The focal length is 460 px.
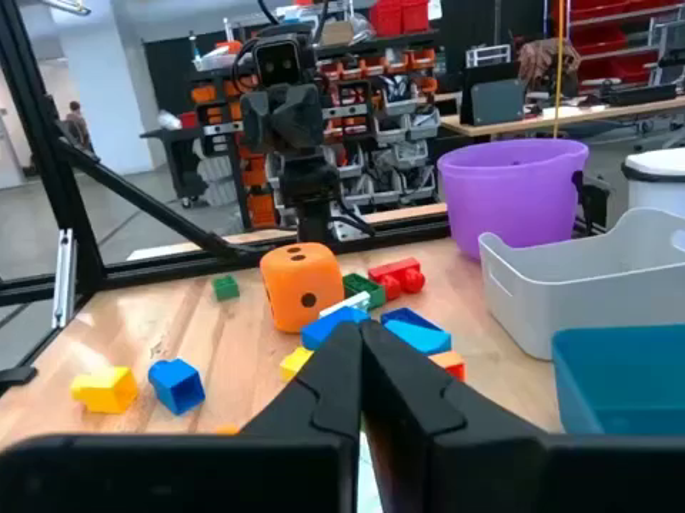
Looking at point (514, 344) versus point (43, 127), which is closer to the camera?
point (514, 344)

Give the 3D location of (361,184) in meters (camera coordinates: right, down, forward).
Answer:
(0.093, -0.374, 2.421)

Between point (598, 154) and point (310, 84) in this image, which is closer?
point (310, 84)

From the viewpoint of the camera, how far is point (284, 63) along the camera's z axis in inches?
18.76

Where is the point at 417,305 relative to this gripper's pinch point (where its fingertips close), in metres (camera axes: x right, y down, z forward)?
(0.082, 0.038, 0.433)

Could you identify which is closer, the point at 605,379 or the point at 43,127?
the point at 605,379

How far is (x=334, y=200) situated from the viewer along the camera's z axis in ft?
2.330

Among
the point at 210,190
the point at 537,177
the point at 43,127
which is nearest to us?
the point at 537,177

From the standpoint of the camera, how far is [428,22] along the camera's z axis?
217.9 centimetres

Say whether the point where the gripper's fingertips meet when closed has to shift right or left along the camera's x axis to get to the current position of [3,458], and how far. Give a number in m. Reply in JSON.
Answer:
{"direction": "left", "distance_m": 0.028}

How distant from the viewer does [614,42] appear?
12.806ft

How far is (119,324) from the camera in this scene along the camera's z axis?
0.592 meters

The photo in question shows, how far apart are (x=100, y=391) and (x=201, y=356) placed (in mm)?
111

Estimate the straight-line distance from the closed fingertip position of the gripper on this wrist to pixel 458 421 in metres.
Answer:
0.050

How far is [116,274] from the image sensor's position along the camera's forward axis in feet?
2.353

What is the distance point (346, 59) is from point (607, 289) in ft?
6.697

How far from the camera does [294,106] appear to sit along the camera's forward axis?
44.2 centimetres

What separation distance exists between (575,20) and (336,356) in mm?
4766

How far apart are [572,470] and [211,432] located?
1.286ft

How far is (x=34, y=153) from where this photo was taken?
618mm

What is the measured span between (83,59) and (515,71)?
443.0 centimetres

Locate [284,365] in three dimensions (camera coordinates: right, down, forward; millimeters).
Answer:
(-55, 102, 427)

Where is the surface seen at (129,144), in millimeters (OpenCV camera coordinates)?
(-2361, -1236, 4930)

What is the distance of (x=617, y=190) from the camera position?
3.295 metres

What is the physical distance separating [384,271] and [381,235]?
16.6 cm

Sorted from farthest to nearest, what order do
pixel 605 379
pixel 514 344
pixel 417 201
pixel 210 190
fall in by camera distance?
1. pixel 210 190
2. pixel 417 201
3. pixel 514 344
4. pixel 605 379

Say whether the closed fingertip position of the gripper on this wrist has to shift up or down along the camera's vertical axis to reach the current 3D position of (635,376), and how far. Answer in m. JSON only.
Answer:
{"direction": "down", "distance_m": 0.068}
